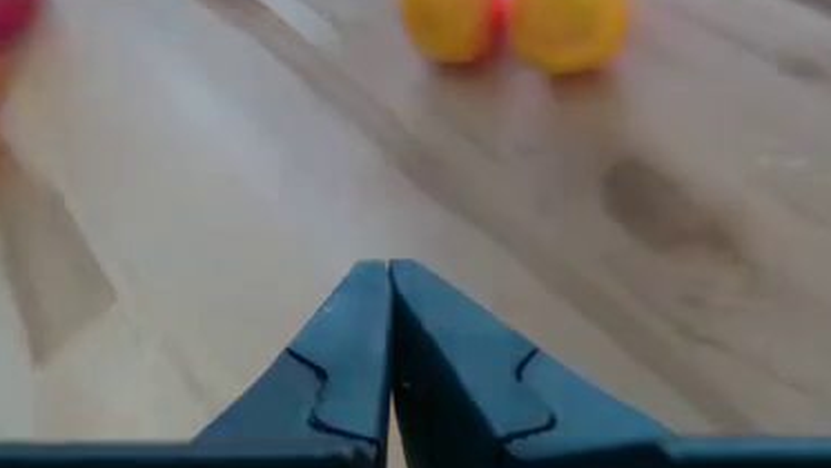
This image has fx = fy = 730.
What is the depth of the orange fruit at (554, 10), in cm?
17.0
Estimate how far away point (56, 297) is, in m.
0.215
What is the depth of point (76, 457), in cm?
3.5
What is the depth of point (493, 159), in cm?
18.6
